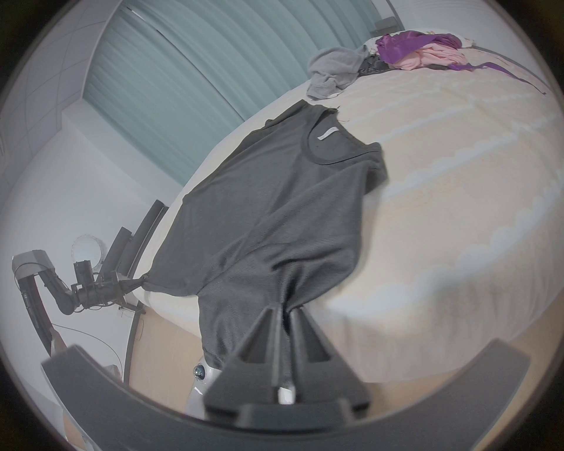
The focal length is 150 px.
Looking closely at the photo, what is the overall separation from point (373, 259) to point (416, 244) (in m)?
0.030

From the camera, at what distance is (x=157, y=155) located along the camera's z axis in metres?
1.793

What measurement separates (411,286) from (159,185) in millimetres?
2844

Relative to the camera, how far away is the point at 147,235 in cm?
165.8

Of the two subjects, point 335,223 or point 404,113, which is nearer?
point 335,223

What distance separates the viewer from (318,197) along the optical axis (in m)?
0.137

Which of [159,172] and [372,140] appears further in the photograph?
[159,172]

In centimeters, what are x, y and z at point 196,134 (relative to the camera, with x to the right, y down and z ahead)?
(-106.9, -114.7, 157.9)

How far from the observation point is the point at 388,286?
76 millimetres

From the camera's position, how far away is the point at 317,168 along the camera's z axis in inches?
6.78

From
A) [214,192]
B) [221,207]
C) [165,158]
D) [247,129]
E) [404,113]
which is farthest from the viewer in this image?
[165,158]

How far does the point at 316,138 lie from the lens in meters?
0.216

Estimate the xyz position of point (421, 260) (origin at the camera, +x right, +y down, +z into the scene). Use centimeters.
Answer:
(8.4, 2.1, 7.1)

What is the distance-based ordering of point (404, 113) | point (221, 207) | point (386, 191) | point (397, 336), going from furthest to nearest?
point (221, 207) → point (404, 113) → point (386, 191) → point (397, 336)

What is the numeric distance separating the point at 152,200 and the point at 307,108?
2.548 m

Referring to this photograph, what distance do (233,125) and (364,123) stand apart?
1780 mm

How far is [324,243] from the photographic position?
0.353 ft

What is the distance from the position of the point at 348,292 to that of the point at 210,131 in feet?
6.825

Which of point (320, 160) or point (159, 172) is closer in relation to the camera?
point (320, 160)

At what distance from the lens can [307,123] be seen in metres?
0.265

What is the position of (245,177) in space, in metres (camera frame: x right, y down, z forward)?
(-0.070, -0.092, 0.280)

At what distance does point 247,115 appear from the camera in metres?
1.395
